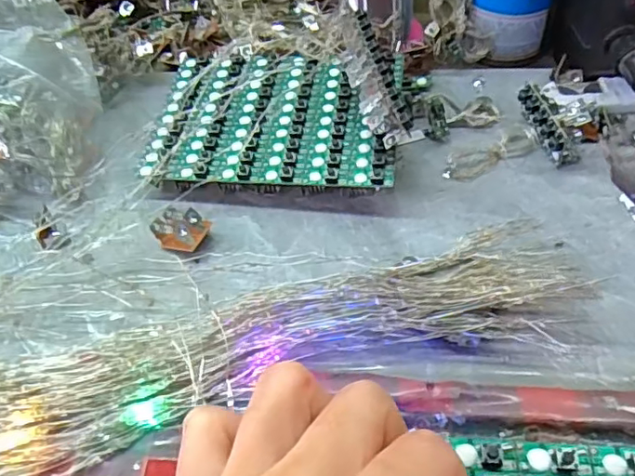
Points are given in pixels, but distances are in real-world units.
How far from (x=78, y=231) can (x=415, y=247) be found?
0.167 meters

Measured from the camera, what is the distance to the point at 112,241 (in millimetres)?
280

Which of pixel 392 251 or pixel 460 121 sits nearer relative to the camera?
pixel 392 251

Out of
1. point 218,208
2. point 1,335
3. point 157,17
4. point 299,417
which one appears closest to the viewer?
point 299,417

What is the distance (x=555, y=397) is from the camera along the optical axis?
0.698 ft

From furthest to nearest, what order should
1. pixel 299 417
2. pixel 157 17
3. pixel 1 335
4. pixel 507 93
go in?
pixel 157 17 → pixel 507 93 → pixel 1 335 → pixel 299 417

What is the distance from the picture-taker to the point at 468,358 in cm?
23.0

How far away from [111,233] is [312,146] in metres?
0.110

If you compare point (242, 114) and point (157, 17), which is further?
point (157, 17)

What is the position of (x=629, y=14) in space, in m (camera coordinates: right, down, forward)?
(0.163, -0.117, 0.295)

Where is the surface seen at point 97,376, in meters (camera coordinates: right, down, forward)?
(-0.087, 0.055, 0.223)

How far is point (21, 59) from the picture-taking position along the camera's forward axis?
0.998ft

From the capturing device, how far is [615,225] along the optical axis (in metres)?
0.264

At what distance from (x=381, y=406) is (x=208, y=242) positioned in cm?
14.7

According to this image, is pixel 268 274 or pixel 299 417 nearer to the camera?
pixel 299 417

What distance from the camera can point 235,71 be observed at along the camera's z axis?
1.065 ft

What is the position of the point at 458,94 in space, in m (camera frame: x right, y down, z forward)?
(0.082, -0.083, 0.328)

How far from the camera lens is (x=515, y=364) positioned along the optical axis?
0.744 ft

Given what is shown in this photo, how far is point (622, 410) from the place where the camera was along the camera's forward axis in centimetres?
20.6

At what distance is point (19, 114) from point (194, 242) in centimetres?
12.0

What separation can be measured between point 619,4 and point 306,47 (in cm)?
16.7

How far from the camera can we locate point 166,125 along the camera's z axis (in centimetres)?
30.5

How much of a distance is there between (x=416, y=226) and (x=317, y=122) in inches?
2.98
